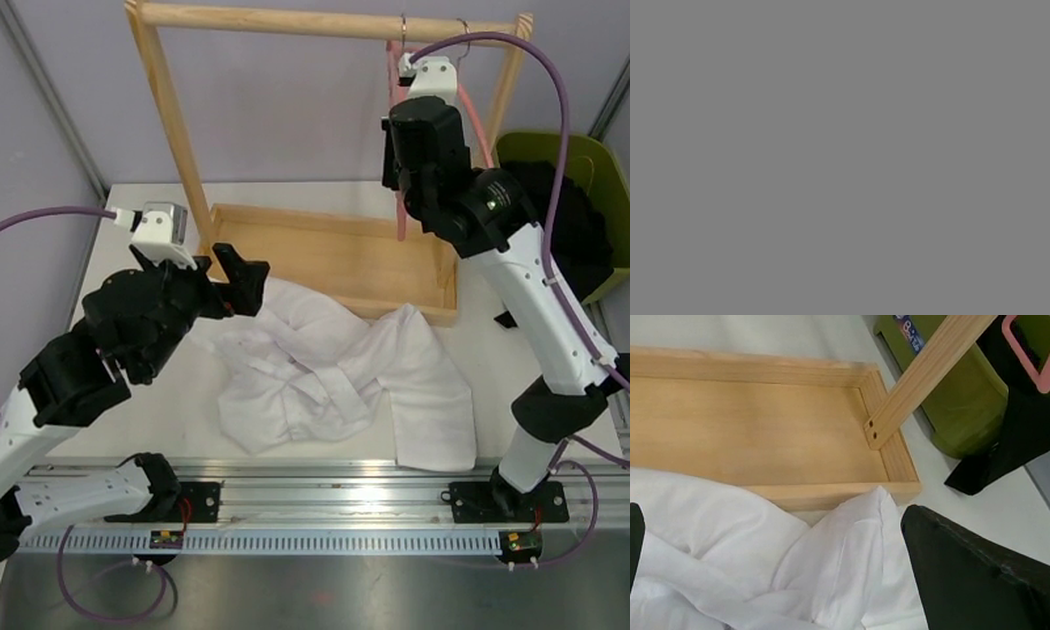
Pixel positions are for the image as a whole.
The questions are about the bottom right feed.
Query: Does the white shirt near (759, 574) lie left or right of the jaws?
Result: left
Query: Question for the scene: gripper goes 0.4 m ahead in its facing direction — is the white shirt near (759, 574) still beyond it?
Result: No.
